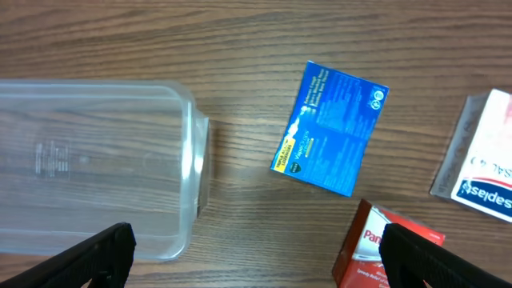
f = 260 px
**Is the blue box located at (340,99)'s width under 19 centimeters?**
Yes.

